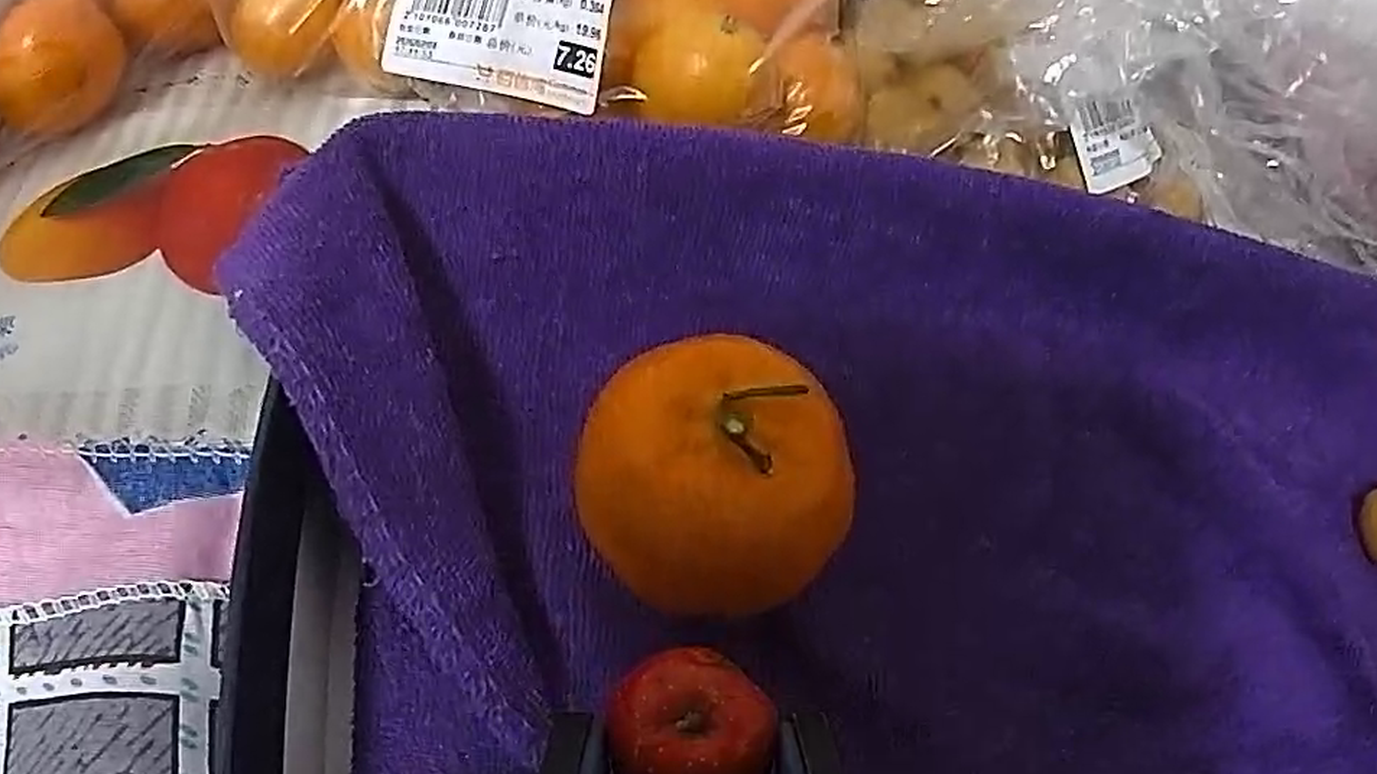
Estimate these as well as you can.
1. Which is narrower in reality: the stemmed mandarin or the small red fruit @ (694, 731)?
the small red fruit
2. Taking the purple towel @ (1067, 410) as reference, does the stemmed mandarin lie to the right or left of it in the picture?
left
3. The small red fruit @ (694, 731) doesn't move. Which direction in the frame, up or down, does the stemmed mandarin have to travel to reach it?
down
